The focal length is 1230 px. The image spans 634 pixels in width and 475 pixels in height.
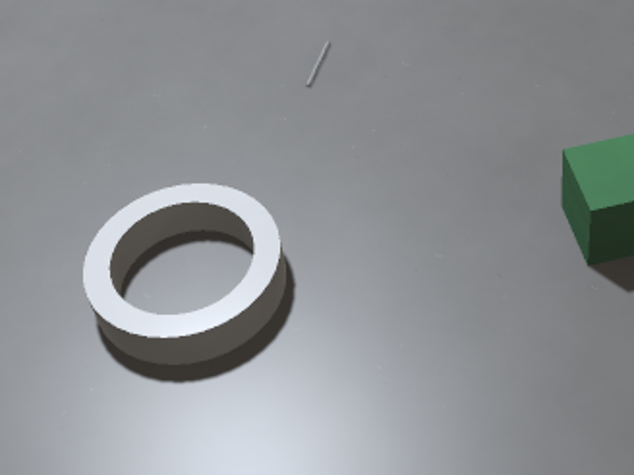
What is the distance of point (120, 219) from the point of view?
683 millimetres

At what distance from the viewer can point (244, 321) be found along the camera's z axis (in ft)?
2.093

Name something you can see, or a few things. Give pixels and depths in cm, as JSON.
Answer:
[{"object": "cube", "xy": [615, 197], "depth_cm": 62.0}]

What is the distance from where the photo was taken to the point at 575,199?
2.115 ft

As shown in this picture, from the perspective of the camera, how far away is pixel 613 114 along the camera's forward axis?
2.363 ft

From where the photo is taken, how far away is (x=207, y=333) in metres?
0.629

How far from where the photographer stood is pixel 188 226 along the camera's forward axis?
70.0cm

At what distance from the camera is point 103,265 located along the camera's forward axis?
66.3cm

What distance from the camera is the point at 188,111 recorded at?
76.7cm
